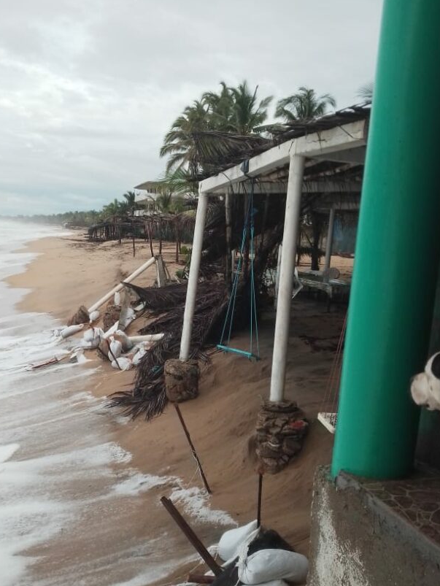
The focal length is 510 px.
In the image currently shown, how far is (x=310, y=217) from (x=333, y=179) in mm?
6442

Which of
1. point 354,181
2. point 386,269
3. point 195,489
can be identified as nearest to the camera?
point 386,269

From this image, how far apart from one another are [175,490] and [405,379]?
383 centimetres

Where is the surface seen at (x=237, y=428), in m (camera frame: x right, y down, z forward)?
(0.21, 1.63, 6.13)

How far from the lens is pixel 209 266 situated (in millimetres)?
9966

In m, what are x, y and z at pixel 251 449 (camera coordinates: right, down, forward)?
(0.34, 1.68, 5.43)

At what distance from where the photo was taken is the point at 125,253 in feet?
90.5

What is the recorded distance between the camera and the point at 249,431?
19.6 ft

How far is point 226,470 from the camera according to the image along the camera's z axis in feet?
17.9

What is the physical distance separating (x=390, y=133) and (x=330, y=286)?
8.68m

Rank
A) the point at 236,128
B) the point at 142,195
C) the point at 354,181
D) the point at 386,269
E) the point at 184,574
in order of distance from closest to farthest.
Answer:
the point at 386,269, the point at 184,574, the point at 354,181, the point at 236,128, the point at 142,195

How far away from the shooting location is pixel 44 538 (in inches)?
184

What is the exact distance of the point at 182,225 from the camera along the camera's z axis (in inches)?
843

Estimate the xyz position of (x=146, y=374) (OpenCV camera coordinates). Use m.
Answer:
(-1.21, 1.33, 8.31)

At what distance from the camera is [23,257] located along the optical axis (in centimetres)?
3559

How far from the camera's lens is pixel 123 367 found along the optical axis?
9693mm

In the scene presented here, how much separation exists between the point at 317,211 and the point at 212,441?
26.5 ft

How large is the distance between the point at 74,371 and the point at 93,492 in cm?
491

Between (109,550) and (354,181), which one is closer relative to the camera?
(109,550)

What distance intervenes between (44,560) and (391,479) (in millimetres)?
3465

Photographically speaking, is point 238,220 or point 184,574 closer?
point 184,574

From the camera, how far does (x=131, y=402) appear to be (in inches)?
308

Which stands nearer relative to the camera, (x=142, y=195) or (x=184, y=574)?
(x=184, y=574)
